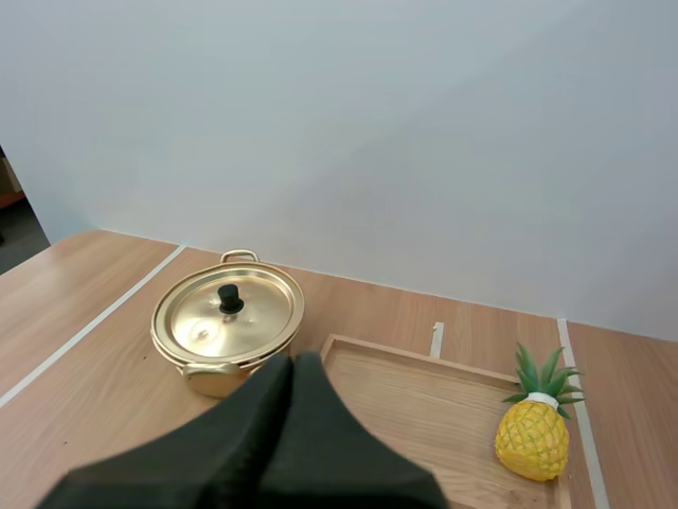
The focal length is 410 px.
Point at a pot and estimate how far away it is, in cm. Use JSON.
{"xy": [234, 313], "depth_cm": 46.1}
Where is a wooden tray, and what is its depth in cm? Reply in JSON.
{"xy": [434, 408], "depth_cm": 44.3}
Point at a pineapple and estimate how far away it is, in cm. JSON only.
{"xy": [533, 437], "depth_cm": 35.5}
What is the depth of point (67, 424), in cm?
42.7
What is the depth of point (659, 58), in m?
0.392
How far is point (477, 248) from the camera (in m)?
0.559
